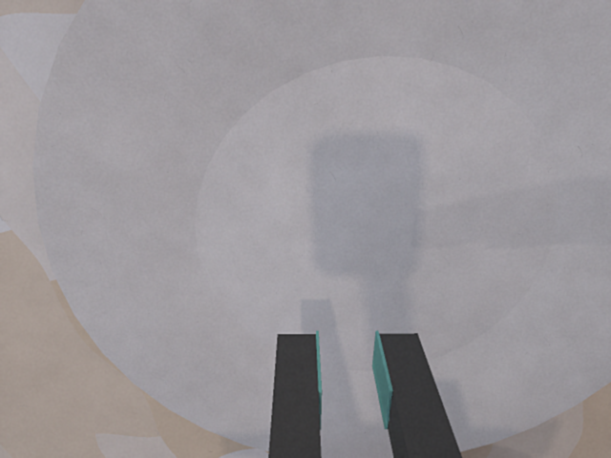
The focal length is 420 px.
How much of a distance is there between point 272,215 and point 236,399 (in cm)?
9.7

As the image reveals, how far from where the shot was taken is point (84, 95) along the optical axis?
0.129 m

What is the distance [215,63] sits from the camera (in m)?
0.129

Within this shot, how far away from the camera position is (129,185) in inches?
5.84

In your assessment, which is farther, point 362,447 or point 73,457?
point 73,457

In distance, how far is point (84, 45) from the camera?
120mm

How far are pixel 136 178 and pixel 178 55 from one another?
4.6 centimetres

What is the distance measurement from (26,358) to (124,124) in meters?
0.144

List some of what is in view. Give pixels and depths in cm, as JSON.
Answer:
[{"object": "plate", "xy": [336, 202], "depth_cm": 15.8}]

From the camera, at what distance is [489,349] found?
190 mm

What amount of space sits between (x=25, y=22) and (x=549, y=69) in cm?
16.6

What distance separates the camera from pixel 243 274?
6.89 inches

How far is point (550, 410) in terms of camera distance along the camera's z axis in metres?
0.193

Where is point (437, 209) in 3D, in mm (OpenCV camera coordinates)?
(50, -7, 159)

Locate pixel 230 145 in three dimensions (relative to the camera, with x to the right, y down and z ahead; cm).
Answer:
(-2.6, -2.9, 14.8)

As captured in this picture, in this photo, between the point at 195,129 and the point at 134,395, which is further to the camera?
the point at 134,395

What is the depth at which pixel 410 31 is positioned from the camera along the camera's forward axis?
0.127 m

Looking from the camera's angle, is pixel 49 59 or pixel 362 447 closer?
pixel 49 59
